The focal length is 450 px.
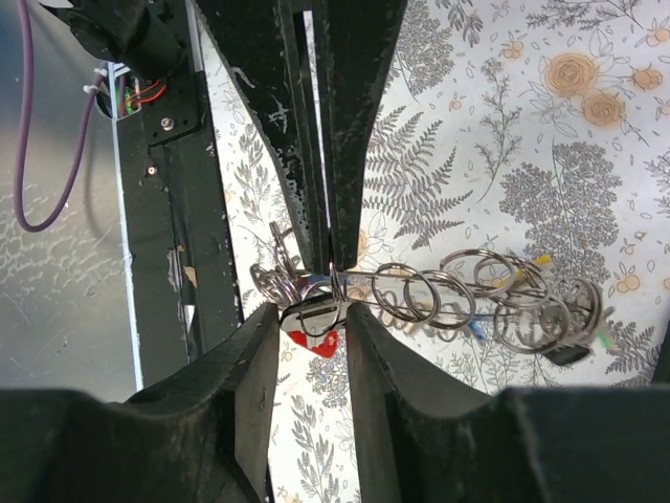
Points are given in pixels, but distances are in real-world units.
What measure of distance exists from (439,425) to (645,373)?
371 millimetres

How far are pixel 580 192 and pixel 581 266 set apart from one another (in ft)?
0.198

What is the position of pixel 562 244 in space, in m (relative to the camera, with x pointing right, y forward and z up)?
(0.182, 0.369, 0.005)

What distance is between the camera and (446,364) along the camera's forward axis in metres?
0.378

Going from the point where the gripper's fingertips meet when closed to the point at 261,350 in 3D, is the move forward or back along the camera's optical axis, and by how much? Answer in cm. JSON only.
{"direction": "back", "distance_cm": 4.6}

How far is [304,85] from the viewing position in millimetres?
94

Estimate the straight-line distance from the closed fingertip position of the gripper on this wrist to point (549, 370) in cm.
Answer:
27.9

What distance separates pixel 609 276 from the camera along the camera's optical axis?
35.6 cm

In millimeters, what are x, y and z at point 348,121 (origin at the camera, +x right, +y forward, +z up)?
(3, 99, 28)

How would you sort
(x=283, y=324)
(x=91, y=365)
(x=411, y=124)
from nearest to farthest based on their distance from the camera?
(x=283, y=324)
(x=411, y=124)
(x=91, y=365)

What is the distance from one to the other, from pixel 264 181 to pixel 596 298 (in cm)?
30.9

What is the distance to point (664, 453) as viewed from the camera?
3.2cm

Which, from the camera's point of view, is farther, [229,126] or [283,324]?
[229,126]

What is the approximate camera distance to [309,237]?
0.121m

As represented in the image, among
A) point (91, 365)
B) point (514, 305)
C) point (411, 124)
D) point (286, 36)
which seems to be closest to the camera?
point (286, 36)

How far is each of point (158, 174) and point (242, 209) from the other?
0.114 m

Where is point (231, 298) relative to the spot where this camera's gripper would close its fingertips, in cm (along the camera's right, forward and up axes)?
(-9.5, 29.4, -2.6)

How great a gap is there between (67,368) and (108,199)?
19.4 cm

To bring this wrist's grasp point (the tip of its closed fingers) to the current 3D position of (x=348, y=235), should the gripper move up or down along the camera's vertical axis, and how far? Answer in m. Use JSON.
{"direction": "up", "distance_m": 0.024}

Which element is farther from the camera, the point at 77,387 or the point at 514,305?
the point at 77,387

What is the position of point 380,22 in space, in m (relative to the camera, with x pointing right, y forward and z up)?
(0.009, 0.086, 0.043)

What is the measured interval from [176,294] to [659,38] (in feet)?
1.588

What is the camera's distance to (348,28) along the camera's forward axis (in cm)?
8.7

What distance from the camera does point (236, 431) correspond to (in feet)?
0.226

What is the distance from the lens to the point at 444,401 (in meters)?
0.072

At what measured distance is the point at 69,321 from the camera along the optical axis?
494 mm

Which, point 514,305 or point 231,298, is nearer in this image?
point 514,305
